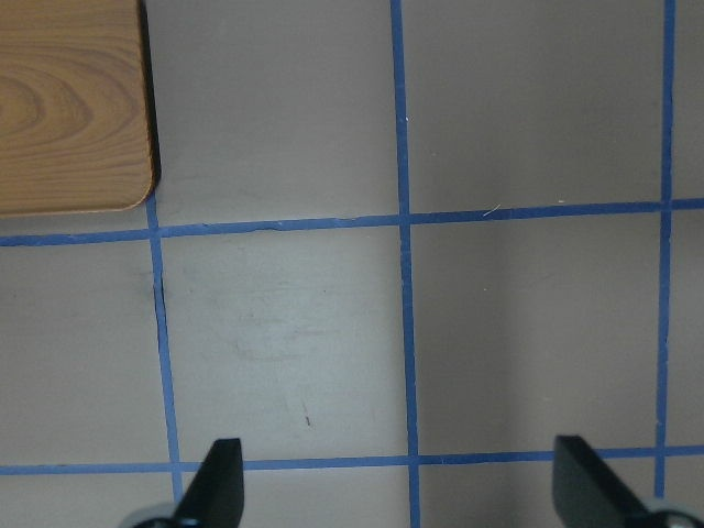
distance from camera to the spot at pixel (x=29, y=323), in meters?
0.505
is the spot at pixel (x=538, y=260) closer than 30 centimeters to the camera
no
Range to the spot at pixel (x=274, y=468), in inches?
20.2
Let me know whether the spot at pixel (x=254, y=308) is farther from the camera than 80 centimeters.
no
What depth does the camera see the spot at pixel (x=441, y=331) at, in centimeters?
49.0
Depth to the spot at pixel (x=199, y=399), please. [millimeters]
508
